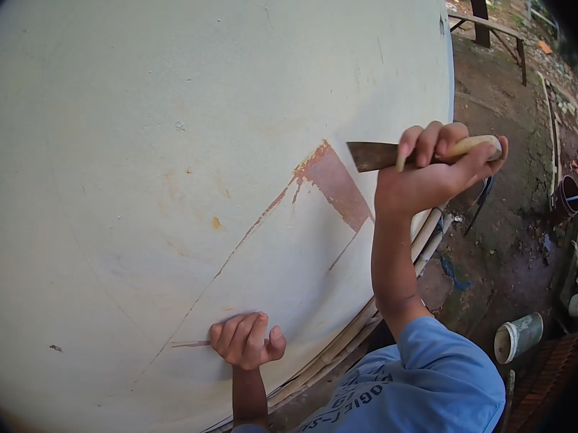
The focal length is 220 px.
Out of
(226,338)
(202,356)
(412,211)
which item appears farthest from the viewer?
(202,356)

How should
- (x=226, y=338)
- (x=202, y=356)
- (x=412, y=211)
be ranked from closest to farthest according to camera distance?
(x=412, y=211) < (x=226, y=338) < (x=202, y=356)

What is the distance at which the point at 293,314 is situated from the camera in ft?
1.390

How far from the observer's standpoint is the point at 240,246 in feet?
0.706

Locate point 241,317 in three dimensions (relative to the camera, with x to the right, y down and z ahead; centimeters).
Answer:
(-6.0, 13.2, 26.2)

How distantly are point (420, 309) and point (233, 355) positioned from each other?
0.974 ft

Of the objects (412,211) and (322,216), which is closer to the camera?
(412,211)

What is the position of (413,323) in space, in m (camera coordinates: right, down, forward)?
(0.186, 0.159, 0.264)

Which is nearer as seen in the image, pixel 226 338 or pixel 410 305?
pixel 226 338

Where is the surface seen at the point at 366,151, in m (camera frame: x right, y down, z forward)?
(0.079, -0.064, 0.209)

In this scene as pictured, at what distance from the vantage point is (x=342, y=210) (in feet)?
1.075

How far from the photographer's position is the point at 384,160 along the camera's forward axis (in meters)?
0.215

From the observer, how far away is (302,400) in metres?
1.432

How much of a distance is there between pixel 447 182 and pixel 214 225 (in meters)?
0.206

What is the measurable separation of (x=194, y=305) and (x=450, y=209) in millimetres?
1937

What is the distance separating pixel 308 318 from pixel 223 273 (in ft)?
1.243

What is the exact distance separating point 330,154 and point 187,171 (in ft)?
0.505

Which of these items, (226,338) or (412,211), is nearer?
(412,211)

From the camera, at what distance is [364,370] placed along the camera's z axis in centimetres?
45.4

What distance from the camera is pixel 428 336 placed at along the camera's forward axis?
226mm

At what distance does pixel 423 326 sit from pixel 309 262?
207mm

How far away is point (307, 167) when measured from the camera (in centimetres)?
22.0

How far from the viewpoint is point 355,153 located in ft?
0.704
